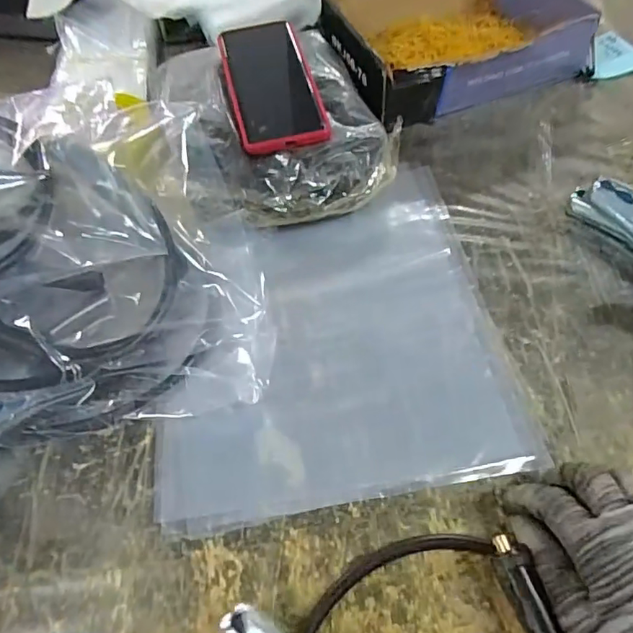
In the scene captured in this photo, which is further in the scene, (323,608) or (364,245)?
(364,245)

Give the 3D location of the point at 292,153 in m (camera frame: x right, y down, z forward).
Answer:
(-0.021, -0.142, 0.454)

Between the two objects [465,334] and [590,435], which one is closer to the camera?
[590,435]

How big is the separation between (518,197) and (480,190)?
35 mm

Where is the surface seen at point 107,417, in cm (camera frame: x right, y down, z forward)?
(-15.2, 7.4, 38.0)

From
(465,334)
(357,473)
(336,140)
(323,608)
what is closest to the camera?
(323,608)

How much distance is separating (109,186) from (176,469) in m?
0.232

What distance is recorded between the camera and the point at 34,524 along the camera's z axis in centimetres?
35.0

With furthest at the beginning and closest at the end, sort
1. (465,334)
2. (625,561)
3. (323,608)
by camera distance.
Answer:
(465,334)
(323,608)
(625,561)

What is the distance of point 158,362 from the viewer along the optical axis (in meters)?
0.401

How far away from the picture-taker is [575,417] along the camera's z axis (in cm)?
37.1

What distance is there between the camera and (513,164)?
516 millimetres

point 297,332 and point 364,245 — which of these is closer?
point 297,332

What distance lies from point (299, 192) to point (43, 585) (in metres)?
0.343

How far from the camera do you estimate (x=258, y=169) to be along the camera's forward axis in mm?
454

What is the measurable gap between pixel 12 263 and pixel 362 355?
0.277 metres

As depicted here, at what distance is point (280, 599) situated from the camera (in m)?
0.317

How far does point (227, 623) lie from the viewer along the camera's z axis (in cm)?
28.9

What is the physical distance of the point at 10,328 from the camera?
386mm

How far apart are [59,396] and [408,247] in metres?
0.303

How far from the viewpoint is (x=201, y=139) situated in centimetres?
45.0

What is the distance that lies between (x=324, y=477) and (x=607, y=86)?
0.534 meters

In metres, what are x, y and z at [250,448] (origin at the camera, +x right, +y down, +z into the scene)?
(-0.047, 0.094, 0.371)
